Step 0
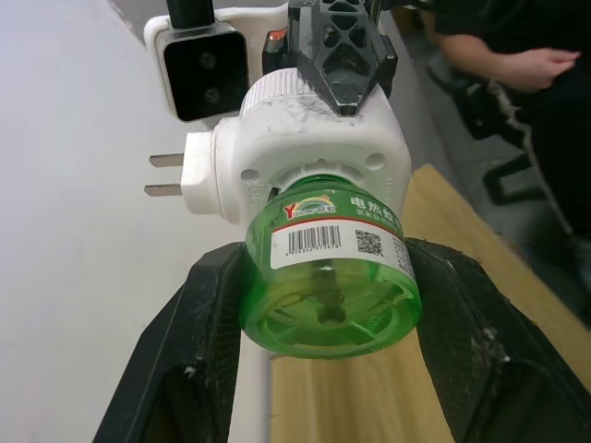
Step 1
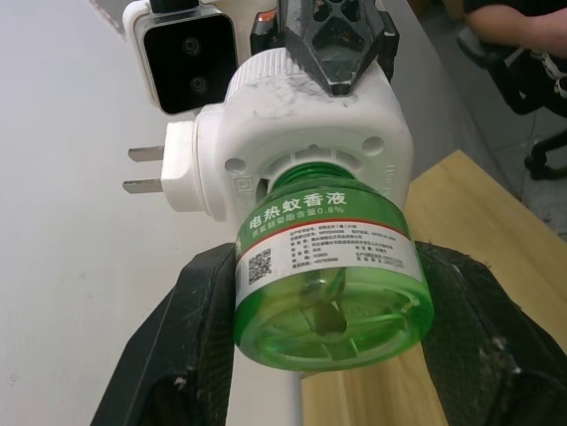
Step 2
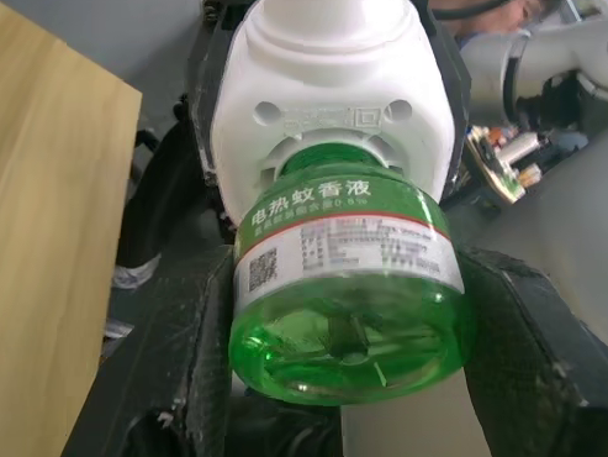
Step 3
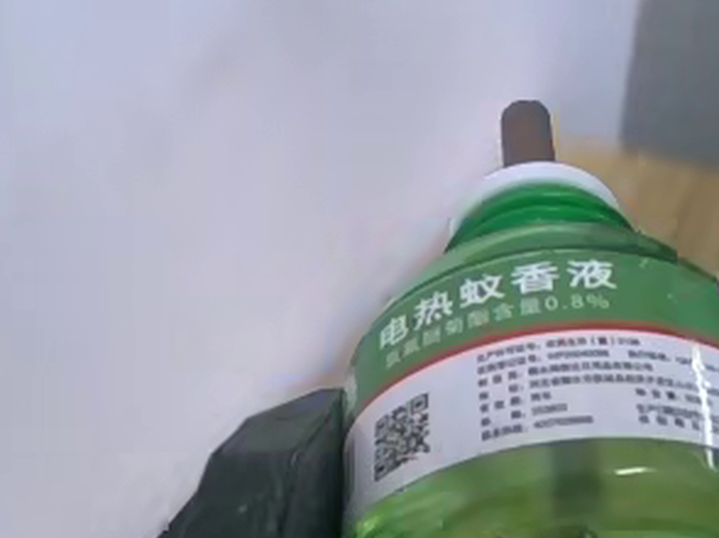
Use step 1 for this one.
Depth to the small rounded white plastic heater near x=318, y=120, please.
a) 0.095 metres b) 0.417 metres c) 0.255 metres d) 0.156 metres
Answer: a
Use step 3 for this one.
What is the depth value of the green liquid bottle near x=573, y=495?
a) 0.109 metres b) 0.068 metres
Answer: b
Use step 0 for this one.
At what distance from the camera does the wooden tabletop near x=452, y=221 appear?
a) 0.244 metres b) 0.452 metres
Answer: b
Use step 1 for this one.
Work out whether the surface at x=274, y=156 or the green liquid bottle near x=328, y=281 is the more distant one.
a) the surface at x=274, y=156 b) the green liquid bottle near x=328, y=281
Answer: a
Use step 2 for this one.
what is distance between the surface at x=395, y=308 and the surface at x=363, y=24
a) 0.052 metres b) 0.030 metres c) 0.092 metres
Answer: a
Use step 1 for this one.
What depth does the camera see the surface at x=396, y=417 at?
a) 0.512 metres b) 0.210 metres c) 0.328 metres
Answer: c
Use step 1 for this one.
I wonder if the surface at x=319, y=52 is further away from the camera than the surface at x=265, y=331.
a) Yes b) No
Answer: a
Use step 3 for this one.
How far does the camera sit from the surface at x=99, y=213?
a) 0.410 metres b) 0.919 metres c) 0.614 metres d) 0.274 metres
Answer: d
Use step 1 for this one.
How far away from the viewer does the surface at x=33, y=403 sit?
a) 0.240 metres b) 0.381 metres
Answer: a
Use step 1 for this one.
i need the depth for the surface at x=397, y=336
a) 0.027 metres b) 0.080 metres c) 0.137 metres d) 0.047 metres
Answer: b
